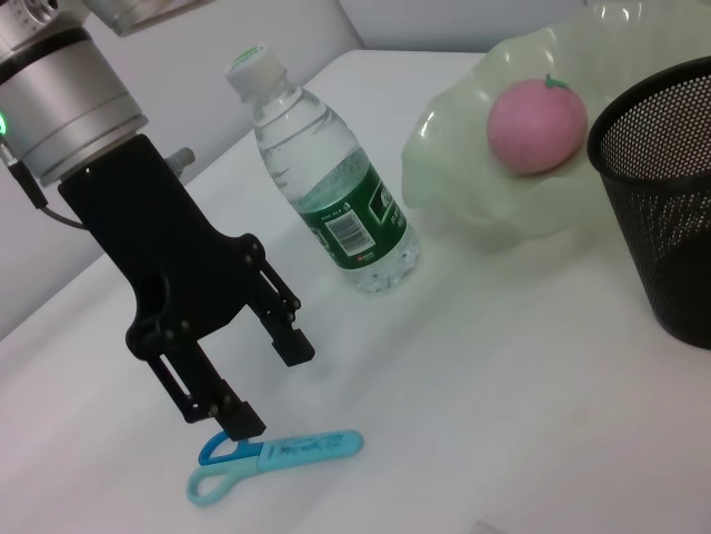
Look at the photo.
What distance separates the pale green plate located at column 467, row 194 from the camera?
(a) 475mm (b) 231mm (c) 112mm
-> a
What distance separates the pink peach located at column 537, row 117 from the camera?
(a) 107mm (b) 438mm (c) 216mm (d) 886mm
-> b
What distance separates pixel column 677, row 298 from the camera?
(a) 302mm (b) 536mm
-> a
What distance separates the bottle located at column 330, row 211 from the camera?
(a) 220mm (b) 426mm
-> b
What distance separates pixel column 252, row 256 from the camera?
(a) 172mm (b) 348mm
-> b
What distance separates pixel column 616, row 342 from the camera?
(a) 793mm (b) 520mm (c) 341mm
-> c
